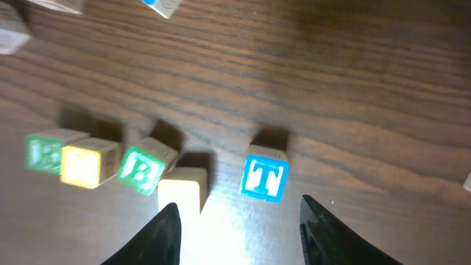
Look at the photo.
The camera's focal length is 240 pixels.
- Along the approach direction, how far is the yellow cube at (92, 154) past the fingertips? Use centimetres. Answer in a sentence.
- Looking down the gripper's axis, the fingertips are behind the yellow cube at (92, 154) by 8.2 centimetres.
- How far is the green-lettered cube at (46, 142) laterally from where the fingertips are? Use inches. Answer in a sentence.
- In the left-right direction, the green-lettered cube at (46, 142) is displaced from the claw by 5.7 inches left.
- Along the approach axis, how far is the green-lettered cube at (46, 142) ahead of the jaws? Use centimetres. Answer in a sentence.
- Along the gripper's pointing direction, the green-lettered cube at (46, 142) lies ahead of the fingertips by 8.9 centimetres.
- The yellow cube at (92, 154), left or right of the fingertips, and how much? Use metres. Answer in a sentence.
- Compared with the fingertips, the yellow cube at (92, 154) sits off to the side by 0.106 metres left.
